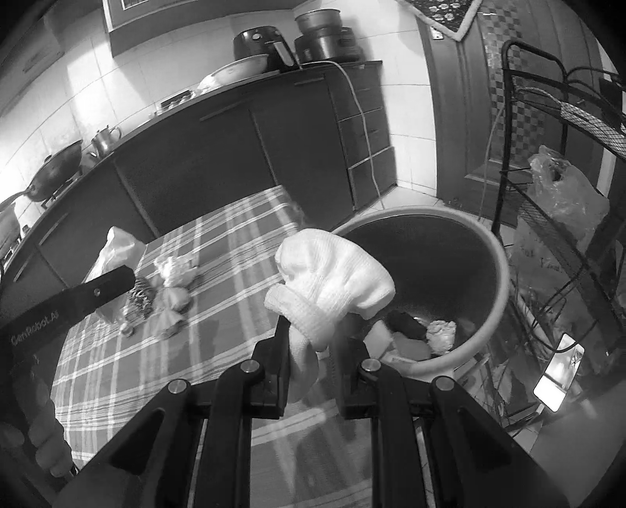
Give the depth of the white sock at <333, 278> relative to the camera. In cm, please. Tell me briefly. Estimated at 10.9 cm.
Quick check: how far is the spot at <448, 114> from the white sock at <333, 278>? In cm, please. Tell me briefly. The distance is about 112.0 cm.
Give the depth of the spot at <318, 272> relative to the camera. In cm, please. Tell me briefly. That's 10.8 cm.
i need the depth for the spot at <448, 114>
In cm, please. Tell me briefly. 79.4 cm, roughly.
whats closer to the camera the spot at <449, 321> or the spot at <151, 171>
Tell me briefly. The closer one is the spot at <449, 321>.
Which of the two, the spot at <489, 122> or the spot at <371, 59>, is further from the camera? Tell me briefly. Looks like the spot at <371, 59>.
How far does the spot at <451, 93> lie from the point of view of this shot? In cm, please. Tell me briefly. 71.2 cm from the camera.
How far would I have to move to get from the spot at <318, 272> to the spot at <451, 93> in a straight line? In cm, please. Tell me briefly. Straight line: 111.1 cm.
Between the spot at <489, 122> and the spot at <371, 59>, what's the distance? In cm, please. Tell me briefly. 67.3 cm or so.
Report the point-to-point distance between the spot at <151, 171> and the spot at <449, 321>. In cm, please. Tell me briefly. roughly 84.1 cm
